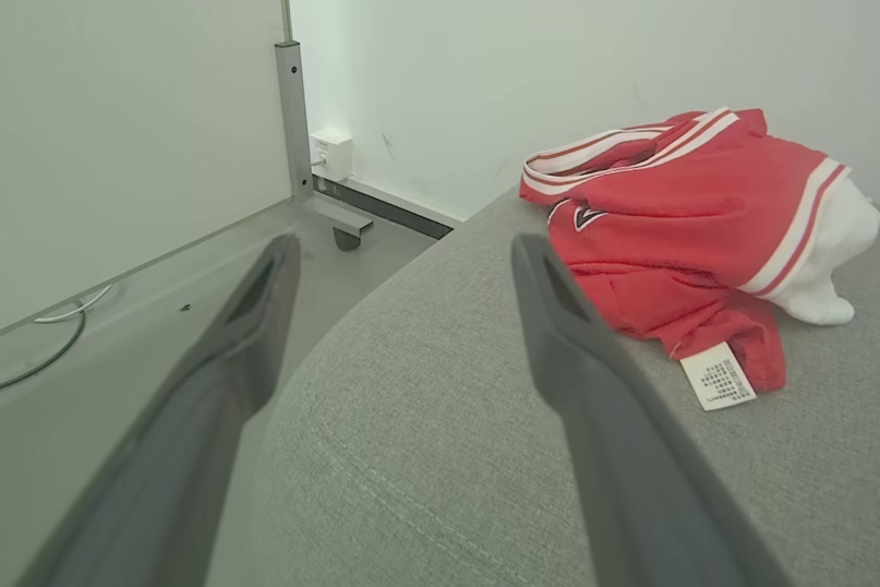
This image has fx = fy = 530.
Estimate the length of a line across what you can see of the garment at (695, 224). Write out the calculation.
True span ≈ 21.8 cm
Opposite edges: (573, 144), (843, 322)
Span in the image = √((843 − 573)² + (322 − 144)²) = 323 px
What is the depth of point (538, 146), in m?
0.847
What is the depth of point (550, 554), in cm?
22.7
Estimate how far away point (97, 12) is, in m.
0.664
